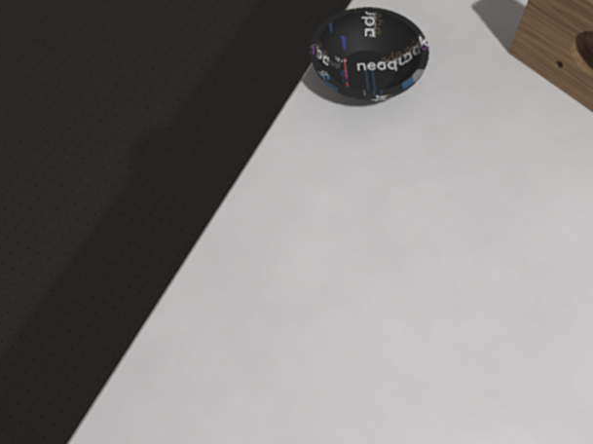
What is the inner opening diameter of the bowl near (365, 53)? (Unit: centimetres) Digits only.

7.7

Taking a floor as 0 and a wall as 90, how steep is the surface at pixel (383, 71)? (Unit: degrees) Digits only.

0

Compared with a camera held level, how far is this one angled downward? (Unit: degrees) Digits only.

61

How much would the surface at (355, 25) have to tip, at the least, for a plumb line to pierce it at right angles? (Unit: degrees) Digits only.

58

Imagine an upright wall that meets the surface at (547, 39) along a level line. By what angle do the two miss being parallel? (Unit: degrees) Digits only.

0

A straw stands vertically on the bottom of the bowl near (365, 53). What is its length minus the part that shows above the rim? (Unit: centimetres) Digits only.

2.4

